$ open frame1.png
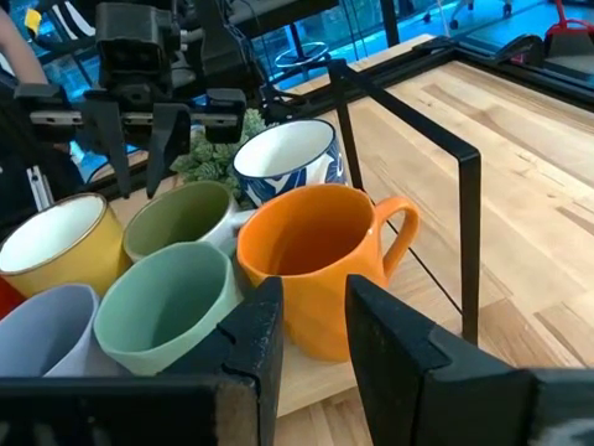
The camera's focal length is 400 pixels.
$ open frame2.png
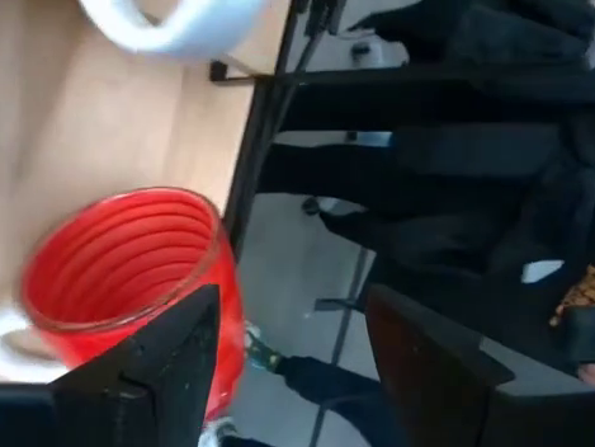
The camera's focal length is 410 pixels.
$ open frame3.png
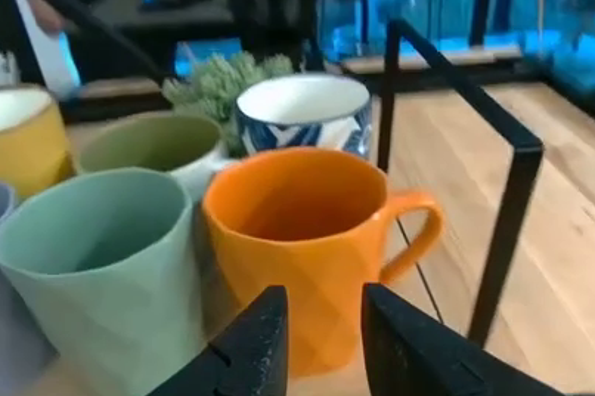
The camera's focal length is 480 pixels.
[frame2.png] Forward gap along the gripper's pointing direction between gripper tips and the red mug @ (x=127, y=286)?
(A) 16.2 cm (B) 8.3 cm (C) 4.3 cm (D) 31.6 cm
B

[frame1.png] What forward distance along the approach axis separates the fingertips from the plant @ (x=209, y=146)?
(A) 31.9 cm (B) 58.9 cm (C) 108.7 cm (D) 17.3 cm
A

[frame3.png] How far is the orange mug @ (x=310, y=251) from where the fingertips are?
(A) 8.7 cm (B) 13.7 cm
A

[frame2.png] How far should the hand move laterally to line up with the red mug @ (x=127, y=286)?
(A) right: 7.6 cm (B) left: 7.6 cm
B

